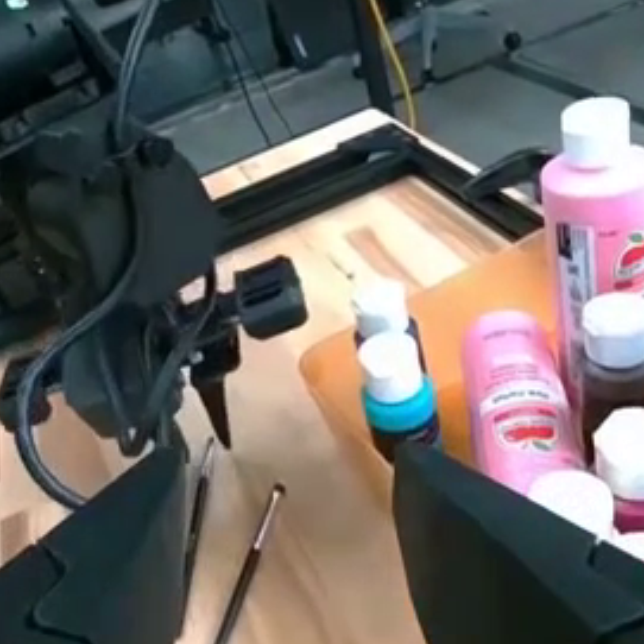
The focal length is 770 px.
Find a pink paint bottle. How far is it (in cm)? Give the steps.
Location: (516, 400)
Edges: (469, 414), (560, 387)
Span in pixels = √((560 − 469)² + (414 − 387)²) = 95 px
Physical span ≈ 4.6 cm
Depth = focal length × physical span / span in pixels = 770 × 4.6 / 95 = 37.3 cm
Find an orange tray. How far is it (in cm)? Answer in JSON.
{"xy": [507, 281], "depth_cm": 44.5}
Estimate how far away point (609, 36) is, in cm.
282.0
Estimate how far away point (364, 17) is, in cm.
231.6
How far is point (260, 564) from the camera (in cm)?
40.5
